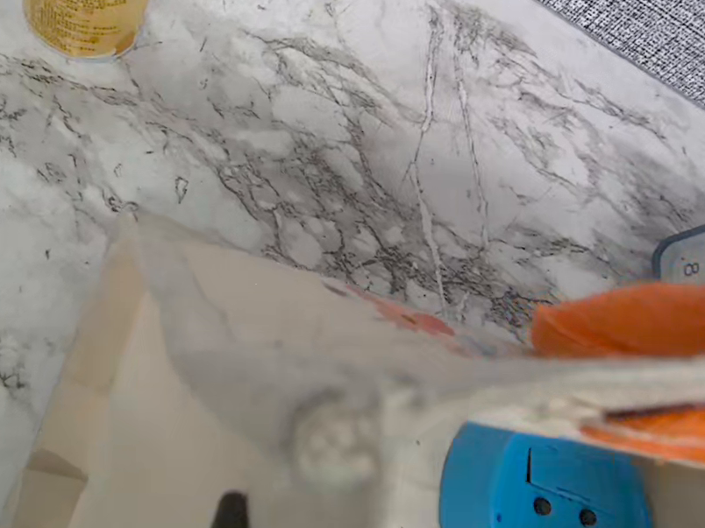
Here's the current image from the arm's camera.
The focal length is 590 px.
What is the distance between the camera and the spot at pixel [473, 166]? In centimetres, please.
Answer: roughly 45.3 cm
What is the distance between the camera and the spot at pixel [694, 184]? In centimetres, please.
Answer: roughly 57.5 cm
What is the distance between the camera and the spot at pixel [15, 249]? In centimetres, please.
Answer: roughly 27.5 cm
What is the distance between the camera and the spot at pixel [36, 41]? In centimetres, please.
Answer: roughly 31.2 cm
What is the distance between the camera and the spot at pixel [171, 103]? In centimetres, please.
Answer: roughly 34.5 cm
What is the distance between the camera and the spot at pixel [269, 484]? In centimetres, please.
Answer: roughly 8.8 cm
